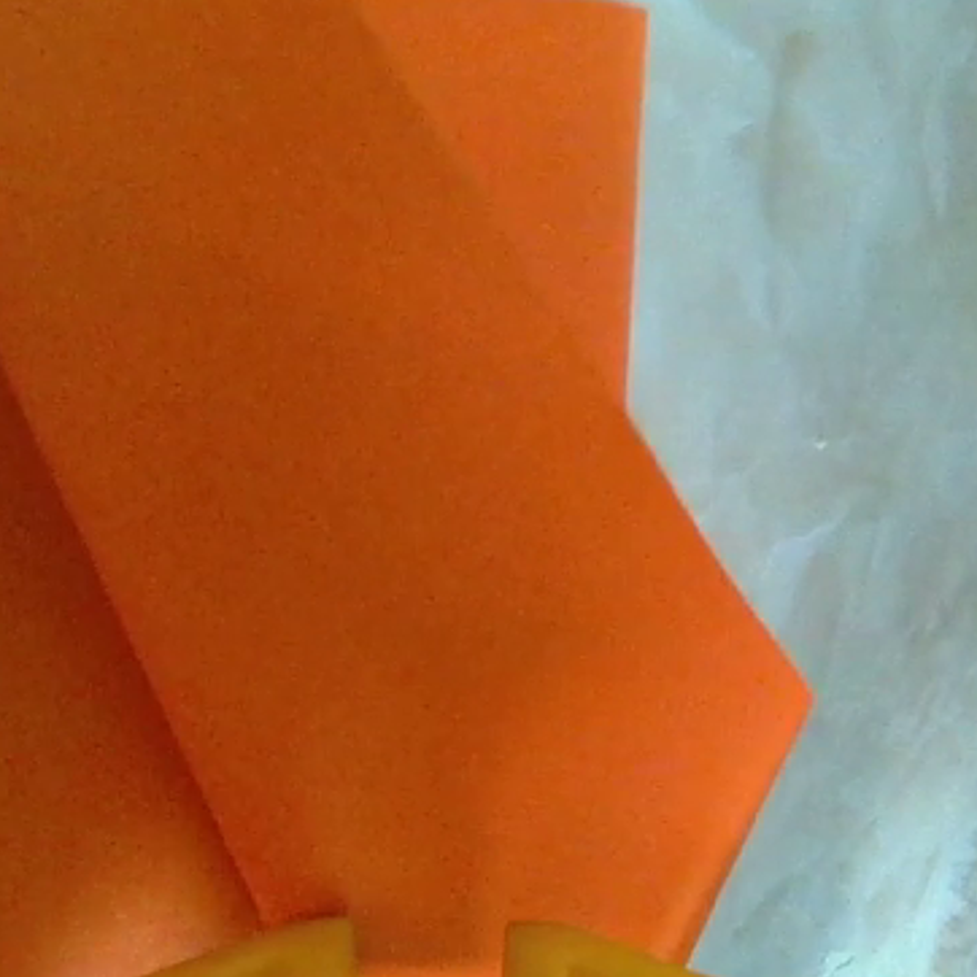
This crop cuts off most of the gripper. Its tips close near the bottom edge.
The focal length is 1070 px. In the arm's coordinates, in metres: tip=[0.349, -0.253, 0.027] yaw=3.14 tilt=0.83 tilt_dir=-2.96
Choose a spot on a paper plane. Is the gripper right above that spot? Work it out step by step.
Paper plane: pixel (252, 468)
Going straight down, the gripper lands at: (407, 957)
Error right in the image ~ -0.010 m
Error up in the image ~ 0.045 m
Image right, in the arm's axes = (cos(yaw), sin(yaw)) = (cos(3.14), sin(3.14)) = (-1.000, 0.002)
Image up, in the arm's axes = (-sin(yaw), cos(yaw)) = (-0.002, -1.000)
Move = error right * image right + error up * image up = -0.010 * (-1.000, 0.002) + 0.045 * (-0.002, -1.000) = (0.010, -0.045) m
Target = tip + move = (0.349, -0.253) + (0.010, -0.045) = (0.359, -0.298) m
Distance to move = sqrt(0.010**2 + (-0.045)**2) = 0.046 m
Lined up (within 0.02 m)? 0.046 >= 0.02, so no
